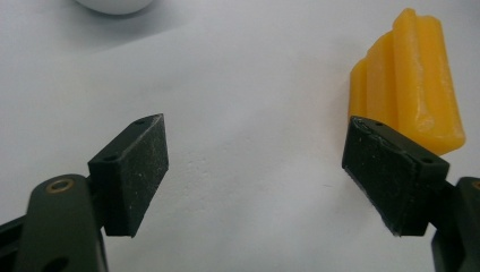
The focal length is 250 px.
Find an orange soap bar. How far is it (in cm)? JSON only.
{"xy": [402, 93], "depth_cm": 14.8}
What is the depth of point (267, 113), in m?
0.20
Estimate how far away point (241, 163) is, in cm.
17.6
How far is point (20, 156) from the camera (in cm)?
15.6
